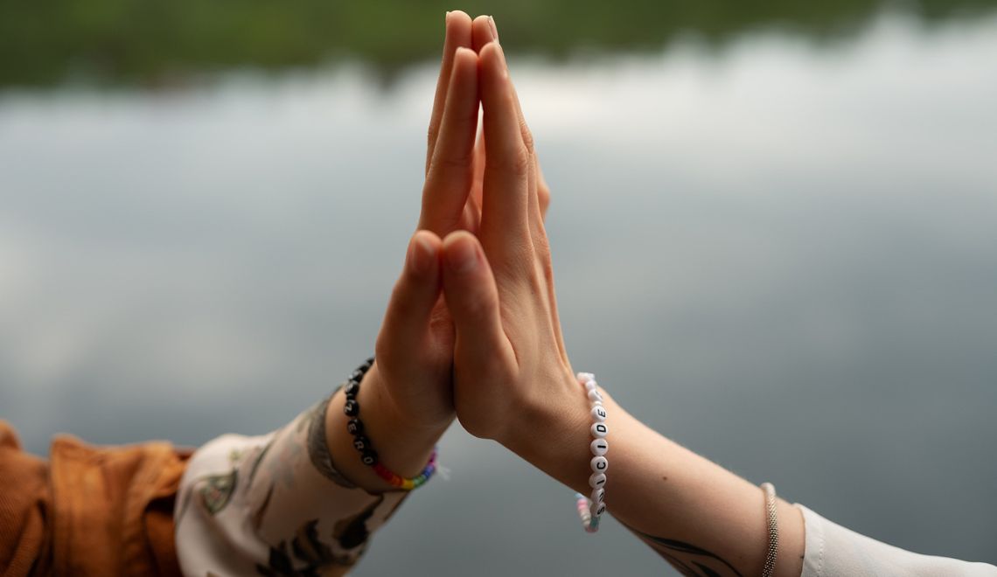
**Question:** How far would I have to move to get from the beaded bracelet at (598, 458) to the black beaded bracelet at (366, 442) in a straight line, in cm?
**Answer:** Just about 10 cm.

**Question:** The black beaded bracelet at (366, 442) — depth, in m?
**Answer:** Depth: 0.52 m.

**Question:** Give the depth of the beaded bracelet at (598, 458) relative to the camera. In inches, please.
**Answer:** 19 in or so.

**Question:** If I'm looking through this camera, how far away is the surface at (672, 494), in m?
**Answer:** Approximately 0.50 m.

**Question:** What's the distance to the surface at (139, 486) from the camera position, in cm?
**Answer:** The surface at (139, 486) sits about 57 cm away.

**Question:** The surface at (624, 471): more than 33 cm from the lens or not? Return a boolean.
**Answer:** True

